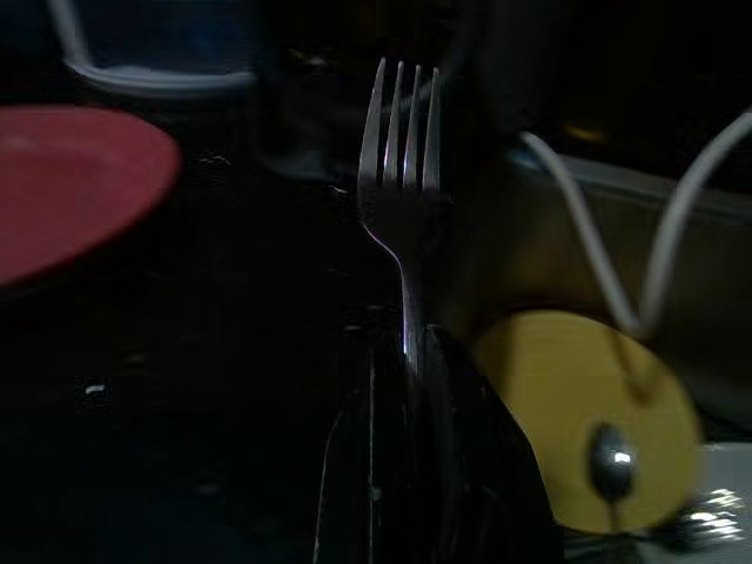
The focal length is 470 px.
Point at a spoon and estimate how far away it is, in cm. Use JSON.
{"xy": [611, 455], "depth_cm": 40.6}
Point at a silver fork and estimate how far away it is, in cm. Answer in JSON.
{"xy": [410, 162], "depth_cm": 14.0}
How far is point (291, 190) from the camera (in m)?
0.333
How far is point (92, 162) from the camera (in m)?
0.328
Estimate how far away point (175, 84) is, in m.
0.472
